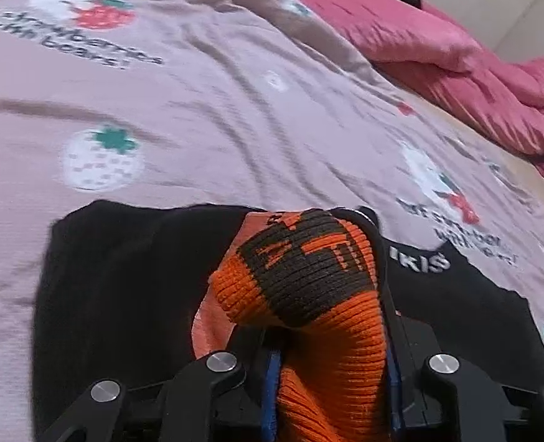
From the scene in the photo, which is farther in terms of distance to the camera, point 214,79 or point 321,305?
point 214,79

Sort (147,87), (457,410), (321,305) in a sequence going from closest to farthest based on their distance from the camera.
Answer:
1. (457,410)
2. (321,305)
3. (147,87)

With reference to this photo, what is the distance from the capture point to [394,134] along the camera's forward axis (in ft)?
1.956

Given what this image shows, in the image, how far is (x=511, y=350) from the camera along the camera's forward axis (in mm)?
342

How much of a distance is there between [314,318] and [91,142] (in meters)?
0.258

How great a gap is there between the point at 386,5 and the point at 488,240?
1.989 feet

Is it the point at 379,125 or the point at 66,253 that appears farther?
the point at 379,125

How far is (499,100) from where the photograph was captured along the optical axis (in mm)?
1046

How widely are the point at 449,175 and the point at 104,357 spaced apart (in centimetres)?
60.1

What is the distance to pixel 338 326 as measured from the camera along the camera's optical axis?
82mm

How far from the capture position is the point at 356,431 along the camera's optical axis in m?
0.079

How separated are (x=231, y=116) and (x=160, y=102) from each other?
77 mm

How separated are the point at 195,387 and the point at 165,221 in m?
0.185

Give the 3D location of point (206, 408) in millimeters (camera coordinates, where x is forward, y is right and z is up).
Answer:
(68, -14, -37)

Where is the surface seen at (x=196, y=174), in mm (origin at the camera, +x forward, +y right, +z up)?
(309, -62, 37)

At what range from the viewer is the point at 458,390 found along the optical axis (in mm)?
65

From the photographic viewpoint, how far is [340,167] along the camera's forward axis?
438 millimetres

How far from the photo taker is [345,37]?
71.6 cm

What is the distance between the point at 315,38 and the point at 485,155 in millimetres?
500

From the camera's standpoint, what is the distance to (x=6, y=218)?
200 millimetres

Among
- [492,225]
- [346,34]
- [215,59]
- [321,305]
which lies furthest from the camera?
[346,34]

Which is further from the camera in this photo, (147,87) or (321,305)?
(147,87)

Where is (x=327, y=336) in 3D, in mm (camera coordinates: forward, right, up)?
(84, 12, -26)
